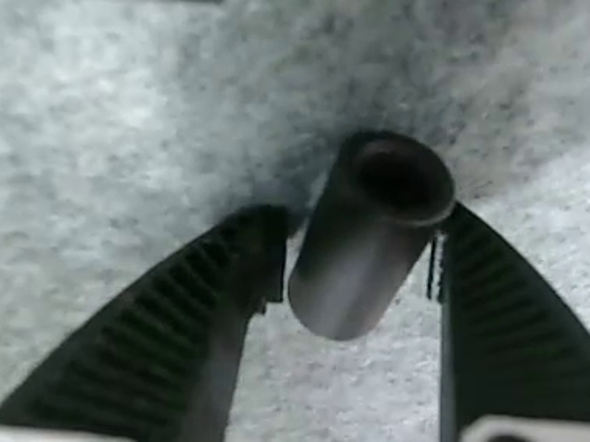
The short dark metal sleeve at column 343, row 280 lies at roughly 10 centimetres from the camera.
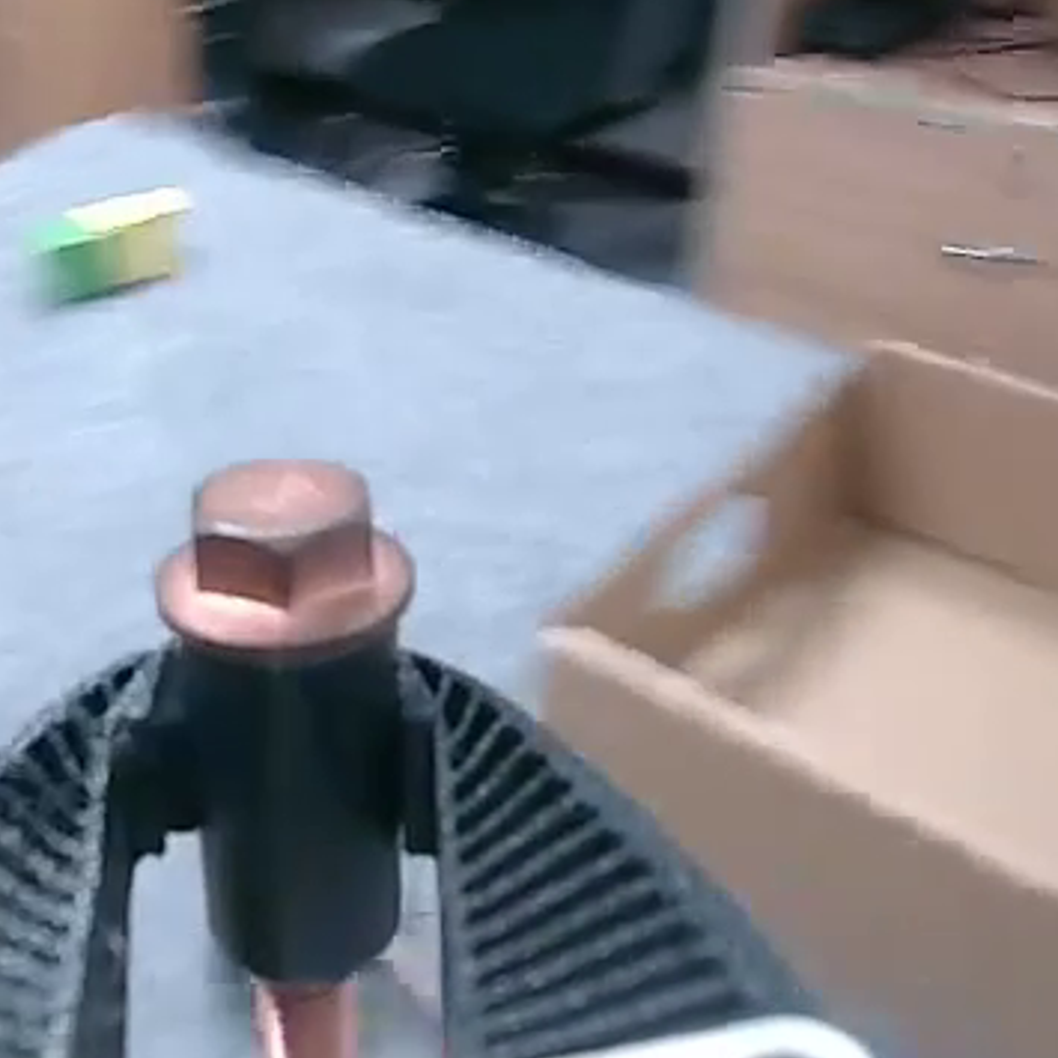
The cardboard box at column 993, row 713 lies at roughly 37 centimetres from the camera.
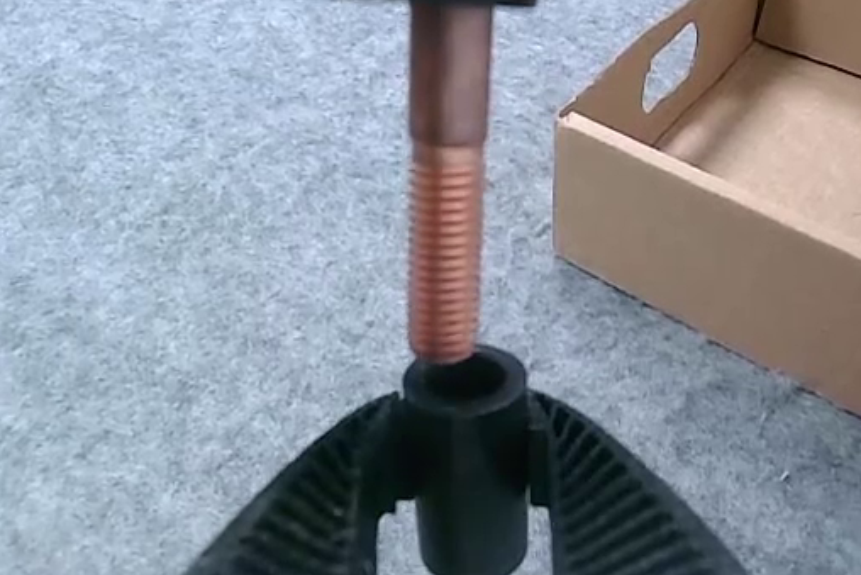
The copper bolt at column 449, row 34 lies at roughly 9 centimetres from the camera.
